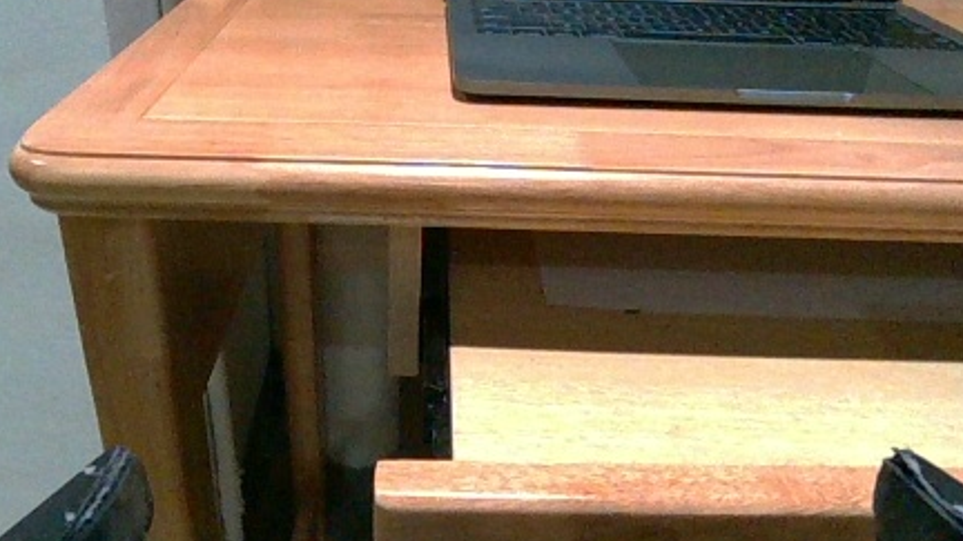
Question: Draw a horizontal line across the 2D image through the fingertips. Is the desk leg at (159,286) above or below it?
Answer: above

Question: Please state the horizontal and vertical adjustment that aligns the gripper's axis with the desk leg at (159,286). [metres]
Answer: 0.126 left / 0.114 down

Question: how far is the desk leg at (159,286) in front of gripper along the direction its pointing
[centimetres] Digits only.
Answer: 25.2

